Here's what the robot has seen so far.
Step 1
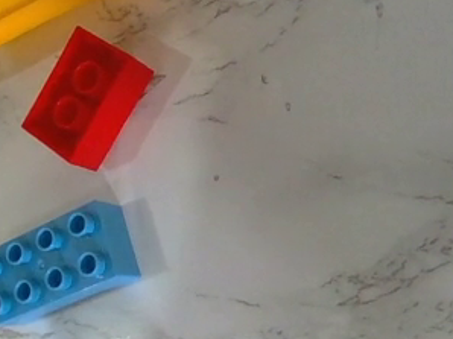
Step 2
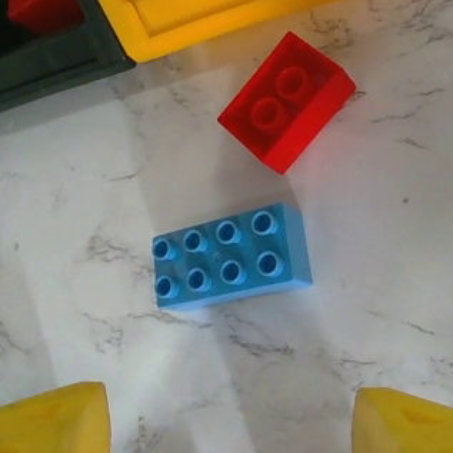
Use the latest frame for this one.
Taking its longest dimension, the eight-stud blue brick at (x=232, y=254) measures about 7 centimeters.
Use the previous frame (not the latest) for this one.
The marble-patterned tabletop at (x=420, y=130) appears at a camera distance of 20 centimeters.
